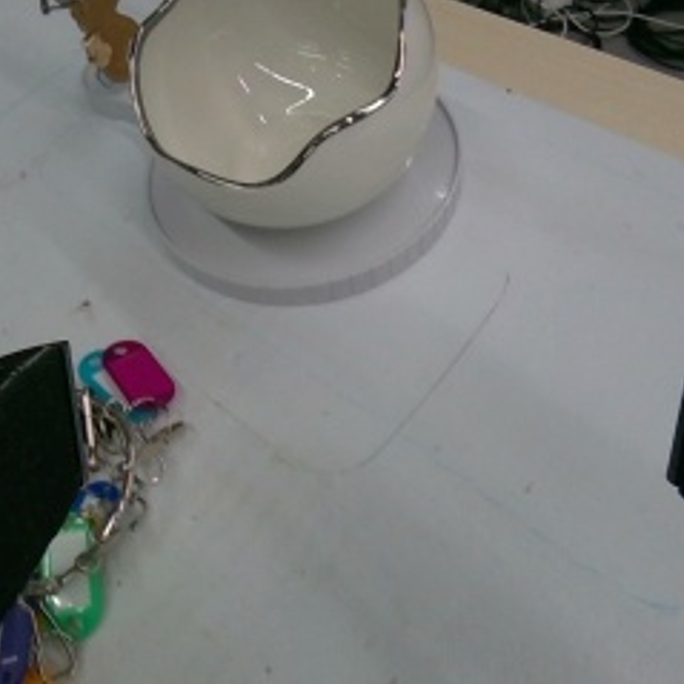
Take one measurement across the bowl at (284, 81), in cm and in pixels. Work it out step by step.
Physical span ~ 12.7 cm
Edge pixels: (138, 113), (430, 113)
Apparent span = 430 - 138 = 292 px
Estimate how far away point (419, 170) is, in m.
0.311
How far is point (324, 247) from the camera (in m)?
0.297
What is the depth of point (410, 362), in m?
0.276
